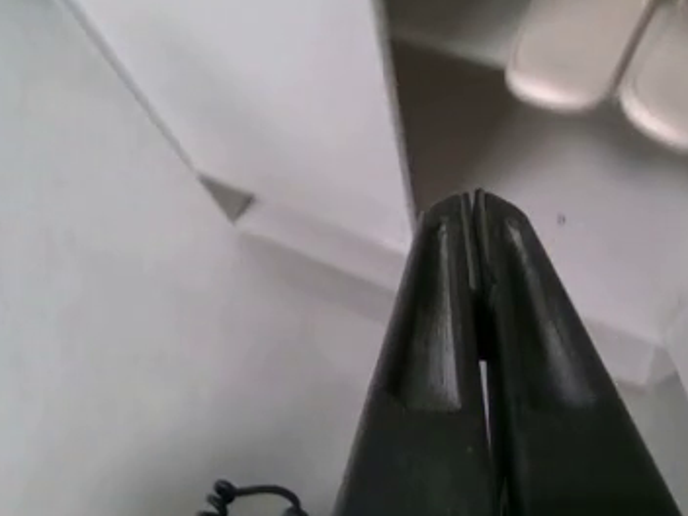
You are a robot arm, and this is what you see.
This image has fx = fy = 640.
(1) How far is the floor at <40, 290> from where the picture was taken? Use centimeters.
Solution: 89.2 cm
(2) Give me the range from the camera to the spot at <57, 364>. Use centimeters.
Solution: 84.6 cm
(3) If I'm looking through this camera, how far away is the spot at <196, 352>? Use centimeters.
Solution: 80.7 cm
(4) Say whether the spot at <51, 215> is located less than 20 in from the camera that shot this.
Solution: no
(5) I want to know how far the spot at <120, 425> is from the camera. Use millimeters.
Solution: 803 mm
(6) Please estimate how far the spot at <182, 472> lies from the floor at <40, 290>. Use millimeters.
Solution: 322 mm
